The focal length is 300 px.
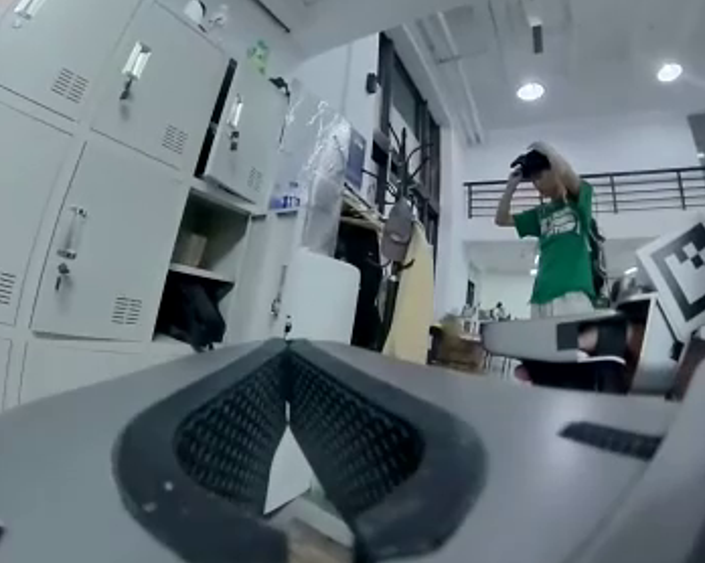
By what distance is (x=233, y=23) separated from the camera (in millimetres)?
1111

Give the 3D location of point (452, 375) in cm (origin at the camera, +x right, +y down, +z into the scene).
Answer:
(3.0, 2.9, 9.6)

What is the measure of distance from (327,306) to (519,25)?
207.00 inches

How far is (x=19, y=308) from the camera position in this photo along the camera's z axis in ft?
1.270

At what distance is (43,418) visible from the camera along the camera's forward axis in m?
0.049

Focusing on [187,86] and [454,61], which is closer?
[187,86]

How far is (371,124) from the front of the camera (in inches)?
99.66

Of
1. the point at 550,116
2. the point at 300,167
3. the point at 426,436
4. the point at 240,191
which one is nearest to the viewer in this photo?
the point at 426,436

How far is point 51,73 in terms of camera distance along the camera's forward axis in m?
0.322

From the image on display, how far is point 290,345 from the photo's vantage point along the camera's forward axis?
0.113 metres

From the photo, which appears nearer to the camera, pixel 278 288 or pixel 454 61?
pixel 278 288

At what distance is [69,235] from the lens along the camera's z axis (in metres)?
0.449

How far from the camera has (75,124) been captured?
0.402 metres

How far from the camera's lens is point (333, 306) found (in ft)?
3.750

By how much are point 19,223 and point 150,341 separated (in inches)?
16.15

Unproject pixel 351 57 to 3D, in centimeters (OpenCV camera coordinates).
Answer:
(8.0, -186.0, 216.0)

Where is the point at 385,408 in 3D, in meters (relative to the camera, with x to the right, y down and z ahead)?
(0.009, 0.032, 0.079)

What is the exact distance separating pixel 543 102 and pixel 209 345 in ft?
22.693

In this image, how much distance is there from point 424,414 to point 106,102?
2.524 feet

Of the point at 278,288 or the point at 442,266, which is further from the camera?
the point at 442,266

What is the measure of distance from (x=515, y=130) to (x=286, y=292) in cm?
720.4

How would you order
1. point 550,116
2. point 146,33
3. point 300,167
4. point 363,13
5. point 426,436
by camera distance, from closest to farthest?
point 426,436, point 146,33, point 300,167, point 363,13, point 550,116

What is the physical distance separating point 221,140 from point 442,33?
4823 mm
